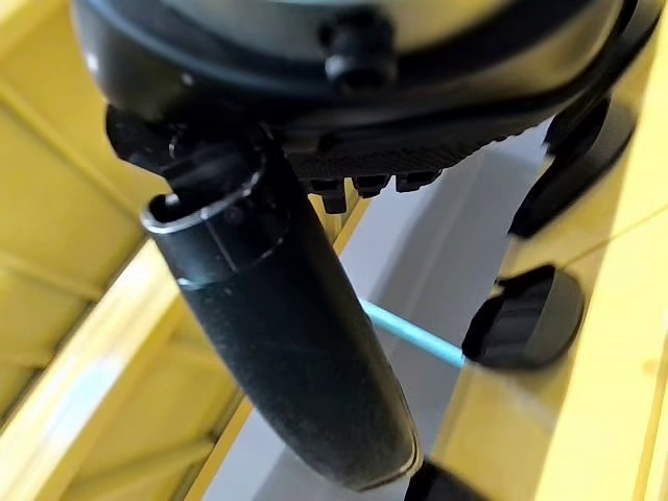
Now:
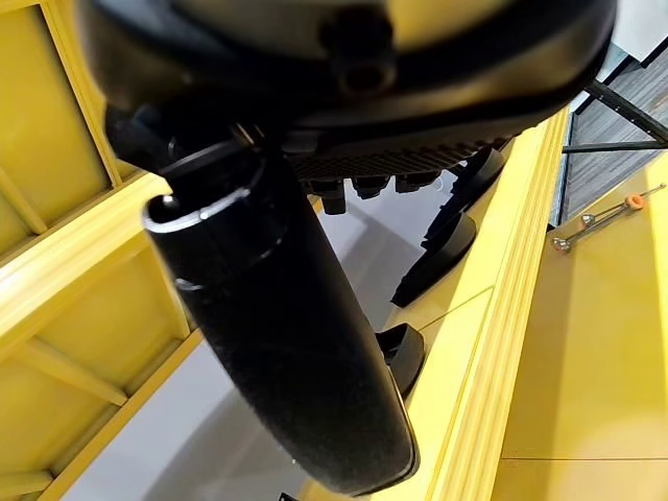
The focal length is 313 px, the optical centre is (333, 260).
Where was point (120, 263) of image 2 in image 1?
hidden
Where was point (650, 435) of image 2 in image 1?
out of view
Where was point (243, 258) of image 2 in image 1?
on the gripper
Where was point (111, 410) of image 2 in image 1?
hidden
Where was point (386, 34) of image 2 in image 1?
on the gripper
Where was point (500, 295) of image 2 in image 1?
out of view
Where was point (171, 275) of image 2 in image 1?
on the gripper
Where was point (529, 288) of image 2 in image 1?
out of view
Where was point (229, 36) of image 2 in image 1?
on the gripper
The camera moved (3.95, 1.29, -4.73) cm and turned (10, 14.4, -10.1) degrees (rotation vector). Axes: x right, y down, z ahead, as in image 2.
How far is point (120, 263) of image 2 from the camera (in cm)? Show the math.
In image 1: hidden, so can't triangulate
Estimated depth ≈ 29.7 cm
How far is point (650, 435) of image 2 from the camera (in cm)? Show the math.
In image 1: out of view, so can't triangulate
Estimated depth ≈ 44.0 cm
